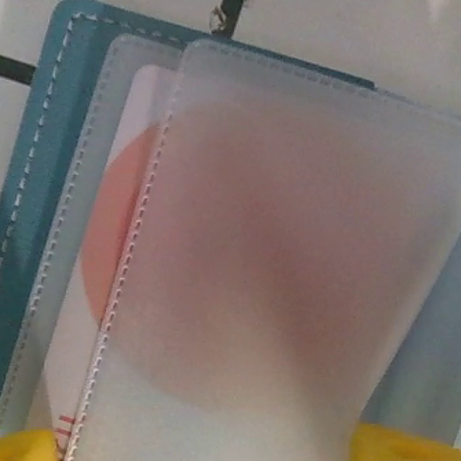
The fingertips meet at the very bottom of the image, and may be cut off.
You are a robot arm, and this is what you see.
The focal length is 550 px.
- finger alignment to the slate-blue card holder seen at 19,223: left by 0.03 meters / up by 0.03 meters
- finger alignment to the whitish-pink credit card seen at 105,244: left by 0.01 meters / up by 0.04 meters
- end effector to the whitish-pink credit card seen at 105,244 axial: 0.01 meters
- the slate-blue card holder seen at 19,223 distance to camera: 0.10 meters
